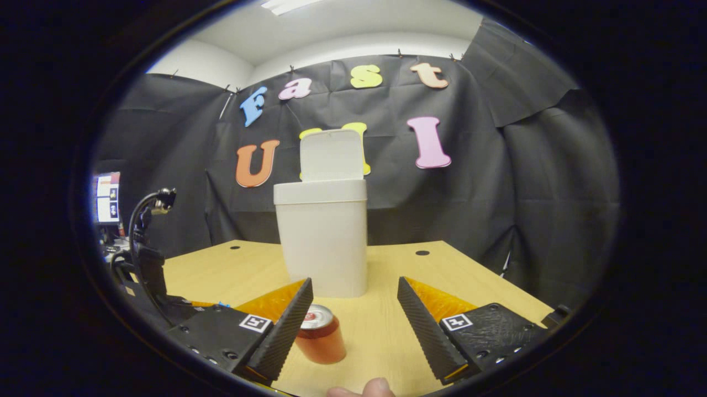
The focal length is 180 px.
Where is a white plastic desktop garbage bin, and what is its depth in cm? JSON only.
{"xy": [320, 203], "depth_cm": 33.7}
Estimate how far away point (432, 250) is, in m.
0.64
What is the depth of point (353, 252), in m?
0.35
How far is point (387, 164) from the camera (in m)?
0.79
